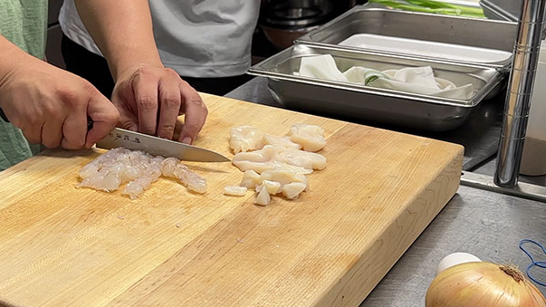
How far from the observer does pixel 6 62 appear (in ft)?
3.58

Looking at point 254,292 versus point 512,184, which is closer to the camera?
point 254,292

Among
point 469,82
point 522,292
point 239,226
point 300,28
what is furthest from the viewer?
point 300,28

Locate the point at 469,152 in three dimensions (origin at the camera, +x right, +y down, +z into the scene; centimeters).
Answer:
(31, 0, 144)

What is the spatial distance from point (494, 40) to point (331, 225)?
3.05ft

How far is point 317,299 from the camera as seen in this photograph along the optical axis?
2.81 feet

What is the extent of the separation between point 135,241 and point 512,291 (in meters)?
0.40

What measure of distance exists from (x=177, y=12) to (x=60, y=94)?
976 millimetres

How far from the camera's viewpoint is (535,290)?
87 cm

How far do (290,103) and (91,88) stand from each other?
1.57ft

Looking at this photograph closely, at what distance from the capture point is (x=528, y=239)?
1142 millimetres

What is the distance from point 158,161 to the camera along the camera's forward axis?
1.16 metres

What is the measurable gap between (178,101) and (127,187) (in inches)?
7.6

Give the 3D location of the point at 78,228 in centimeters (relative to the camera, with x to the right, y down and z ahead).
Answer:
(-23, 9, 99)

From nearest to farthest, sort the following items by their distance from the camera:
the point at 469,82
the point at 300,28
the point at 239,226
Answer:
the point at 239,226 < the point at 469,82 < the point at 300,28

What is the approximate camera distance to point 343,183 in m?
1.13

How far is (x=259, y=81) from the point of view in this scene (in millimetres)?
1761

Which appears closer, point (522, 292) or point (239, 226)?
point (522, 292)

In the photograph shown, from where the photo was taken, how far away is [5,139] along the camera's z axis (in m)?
1.33

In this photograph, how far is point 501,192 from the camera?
128 cm

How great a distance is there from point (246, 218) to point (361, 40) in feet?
2.87

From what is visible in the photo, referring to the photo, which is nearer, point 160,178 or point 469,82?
point 160,178

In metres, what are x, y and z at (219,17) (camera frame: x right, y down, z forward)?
(-0.13, -0.32, 2.06)
